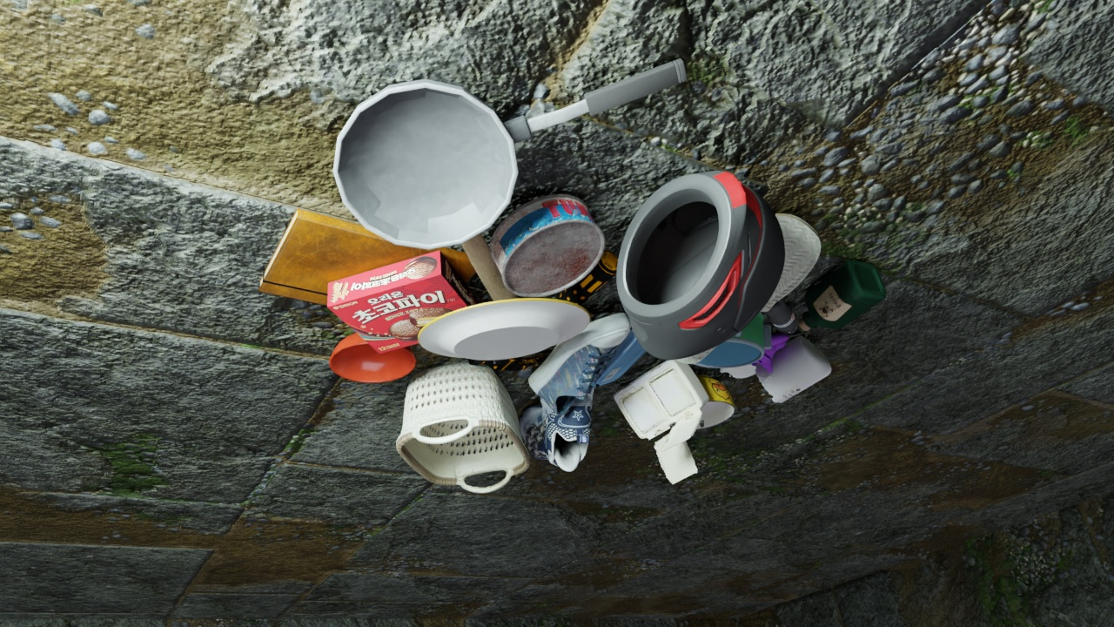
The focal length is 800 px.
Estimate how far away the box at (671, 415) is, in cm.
129.4
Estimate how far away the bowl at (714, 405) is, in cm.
137.7
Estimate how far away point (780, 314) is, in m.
1.17
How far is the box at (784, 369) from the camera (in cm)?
131.6
